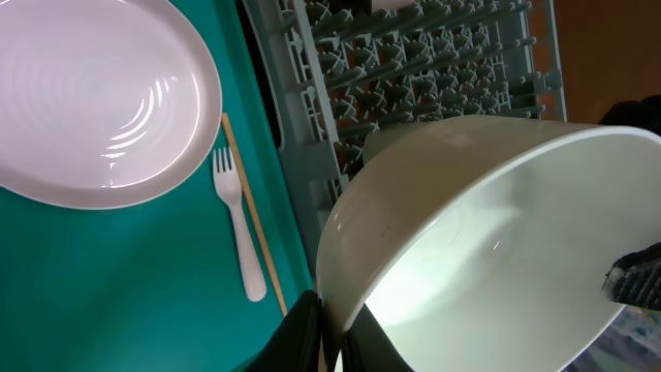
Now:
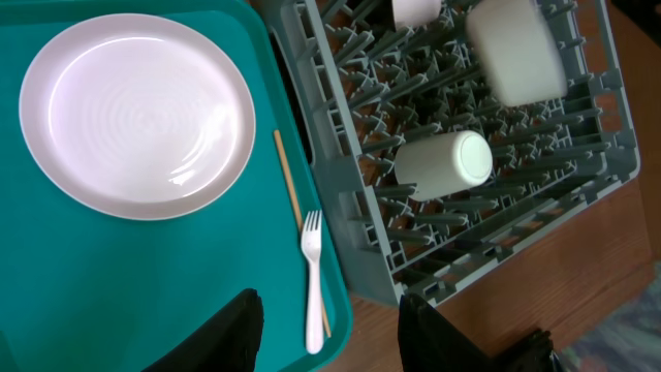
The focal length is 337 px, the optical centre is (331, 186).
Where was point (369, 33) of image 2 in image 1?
[348, 12]
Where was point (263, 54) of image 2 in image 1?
[229, 24]
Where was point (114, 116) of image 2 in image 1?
[48, 82]
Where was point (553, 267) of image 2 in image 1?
hidden
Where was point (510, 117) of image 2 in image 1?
[467, 108]
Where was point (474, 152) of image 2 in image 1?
hidden
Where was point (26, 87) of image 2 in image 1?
out of view
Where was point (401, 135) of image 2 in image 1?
[375, 123]
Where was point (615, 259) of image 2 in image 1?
hidden
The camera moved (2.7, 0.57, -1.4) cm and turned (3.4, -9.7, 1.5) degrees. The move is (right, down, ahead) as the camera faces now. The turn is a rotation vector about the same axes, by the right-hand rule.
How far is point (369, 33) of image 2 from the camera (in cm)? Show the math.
Match in image 1: (348, 12)
Lens distortion: small
Without the rotation = (348, 12) rotated by (-3.4, 9.7, -1.5) degrees = (401, 32)
Parallax in x = 401 - 369 = 32 px
Pixels from centre = 401 - 331 = 70 px
Depth = (focal length · move right - pixels from centre · move ahead) / parallax = (337 · 2.7 - 70 · (-1.4)) / 32 = (909.9 - (-98)) / 32 = 1007.9 / 32 = 31.5 cm
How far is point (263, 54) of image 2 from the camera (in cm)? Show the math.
Match in image 1: (229, 24)
Lens distortion: small
Without the rotation = (229, 24) rotated by (-3.4, 9.7, -1.5) degrees = (287, 55)
Parallax in x = 287 - 263 = 24 px
Pixels from centre = 287 - 331 = -44 px
Depth = (focal length · move right - pixels from centre · move ahead) / parallax = (337 · 2.7 - (-44) · (-1.4)) / 24 = (909.9 - 61.6) / 24 = 848.3 / 24 = 35.3 cm
